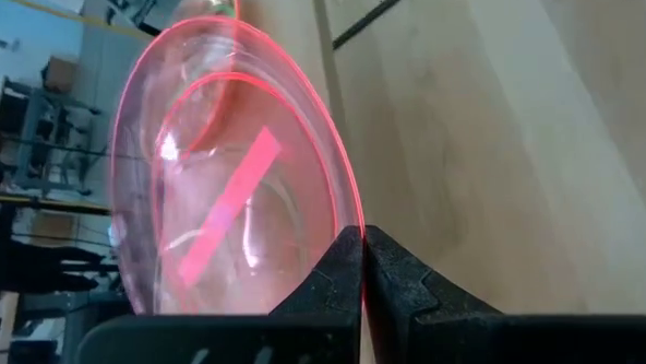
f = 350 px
the spot at pixel 275,169 range from camera: 157 mm
the spot at pixel 312,276 → the spot at pixel 163,197 length: 150 mm
the spot at pixel 312,276 vs the spot at pixel 163,197 nearer: The spot at pixel 312,276
the spot at pixel 577,164 to the spot at pixel 268,190 depth separation: 63 mm
the spot at pixel 275,169 ↔ the spot at pixel 577,164 distance: 197 mm
the spot at pixel 268,190 to the spot at pixel 546,229 straight line: 187 mm
estimated depth of the spot at pixel 183,230: 187 mm
depth of the spot at pixel 546,229: 228 mm
